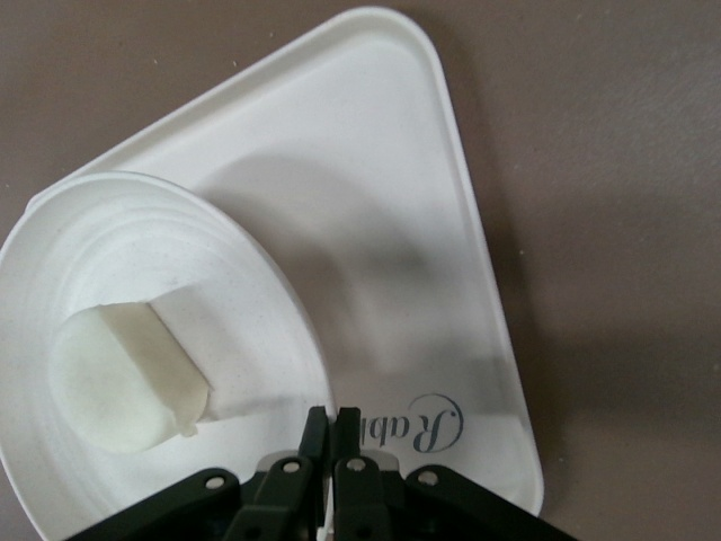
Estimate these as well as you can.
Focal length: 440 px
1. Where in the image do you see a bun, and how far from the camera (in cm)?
column 123, row 378, 17.6 cm
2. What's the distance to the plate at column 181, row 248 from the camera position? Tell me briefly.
Approximately 19.3 cm.
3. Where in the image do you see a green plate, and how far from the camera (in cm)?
I'd need a view that shows the green plate, and this one doesn't.
